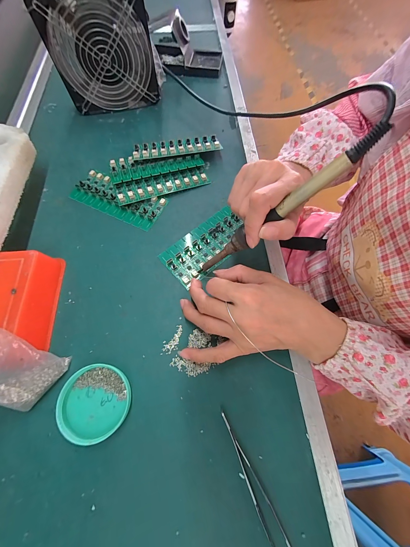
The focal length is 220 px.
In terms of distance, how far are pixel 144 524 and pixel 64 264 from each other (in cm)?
27.6

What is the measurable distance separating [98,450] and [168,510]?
80 mm

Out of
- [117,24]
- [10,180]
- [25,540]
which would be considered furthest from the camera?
[117,24]

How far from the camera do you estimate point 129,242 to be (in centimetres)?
30.0

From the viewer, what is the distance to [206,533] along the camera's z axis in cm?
18.7

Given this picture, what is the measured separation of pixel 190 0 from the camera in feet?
2.475

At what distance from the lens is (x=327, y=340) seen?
0.689 feet

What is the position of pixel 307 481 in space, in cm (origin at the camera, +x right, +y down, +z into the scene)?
(9.3, 18.8, 20.1)

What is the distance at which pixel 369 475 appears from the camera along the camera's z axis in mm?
627

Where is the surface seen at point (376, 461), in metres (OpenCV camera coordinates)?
(0.530, 0.580, 0.685)

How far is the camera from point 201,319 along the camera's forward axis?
22.9cm

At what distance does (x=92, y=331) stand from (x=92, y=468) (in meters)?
0.126

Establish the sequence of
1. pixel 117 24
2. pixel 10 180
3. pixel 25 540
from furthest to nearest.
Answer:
pixel 117 24 → pixel 10 180 → pixel 25 540

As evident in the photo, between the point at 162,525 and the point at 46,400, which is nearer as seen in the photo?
the point at 162,525

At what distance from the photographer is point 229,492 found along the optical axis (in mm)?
197

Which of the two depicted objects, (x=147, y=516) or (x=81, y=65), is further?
(x=81, y=65)

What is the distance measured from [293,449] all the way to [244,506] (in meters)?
0.063

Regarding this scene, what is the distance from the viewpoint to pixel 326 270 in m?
0.363

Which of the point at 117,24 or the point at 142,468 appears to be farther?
the point at 117,24

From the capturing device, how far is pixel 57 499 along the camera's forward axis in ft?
0.638

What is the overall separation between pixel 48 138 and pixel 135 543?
53.5cm

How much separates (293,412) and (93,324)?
23.4 cm

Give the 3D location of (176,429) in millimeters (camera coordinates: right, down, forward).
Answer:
(-28, 151, 215)
